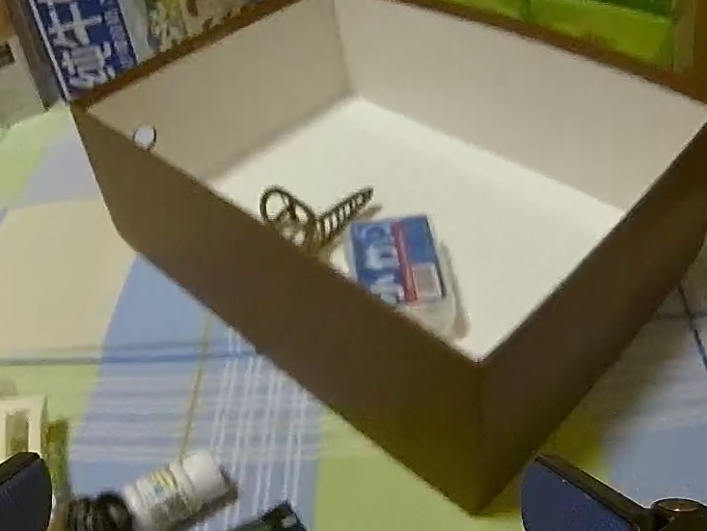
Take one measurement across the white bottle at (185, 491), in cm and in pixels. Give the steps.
Actual size ≈ 5.2 cm
Edge pixels: (134, 519), (226, 470)
Apparent size = sqrt((226 - 134)^2 + (519 - 470)^2) = 104 px
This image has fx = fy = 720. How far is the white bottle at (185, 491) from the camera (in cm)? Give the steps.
Depth = focal length * actual size / apparent size = 720 * 5.2 / 104 = 36.0 cm
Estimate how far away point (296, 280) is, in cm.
32.6
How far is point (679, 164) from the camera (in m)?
0.309
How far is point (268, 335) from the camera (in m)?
0.405
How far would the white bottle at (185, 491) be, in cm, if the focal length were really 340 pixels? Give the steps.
Depth = focal length * actual size / apparent size = 340 * 5.2 / 104 = 17.0 cm
